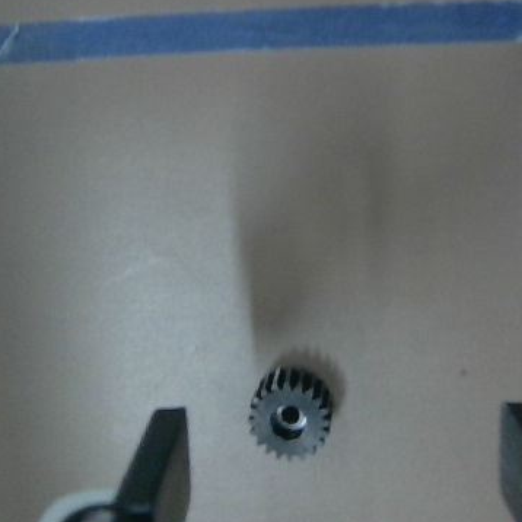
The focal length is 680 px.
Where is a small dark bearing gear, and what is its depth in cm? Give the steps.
Location: (290, 407)
Endpoints: (290, 368), (290, 457)
Size in the image = 457 - 368 = 89 px
Physical size ~ 2.3 cm
Depth = focal length * physical size / size in the image = 680 * 2.3 / 89 = 17.6 cm
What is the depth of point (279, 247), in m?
0.178
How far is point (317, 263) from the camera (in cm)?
17.8
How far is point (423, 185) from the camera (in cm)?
17.2
